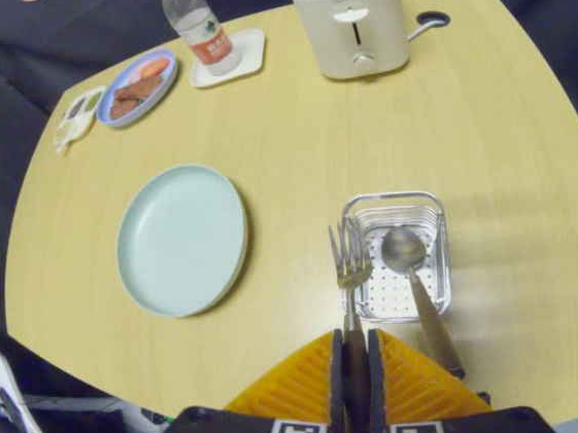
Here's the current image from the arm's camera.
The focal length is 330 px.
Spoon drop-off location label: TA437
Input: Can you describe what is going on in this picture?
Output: A gripper with orange fingers reaches over a light wood-look table, where a fork and a spoon lie at a small metal basket. A pale green dish sits to the left. Farther back are a bowl of food, a bottle on a white tray and a cream-colored appliance.
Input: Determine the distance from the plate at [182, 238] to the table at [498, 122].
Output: Approx. 42.1 cm.
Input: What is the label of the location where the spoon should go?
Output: The spoon should go to the location labeled TA437.
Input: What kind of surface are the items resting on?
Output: A light wood-look table
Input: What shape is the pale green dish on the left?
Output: The pale green dish is round.
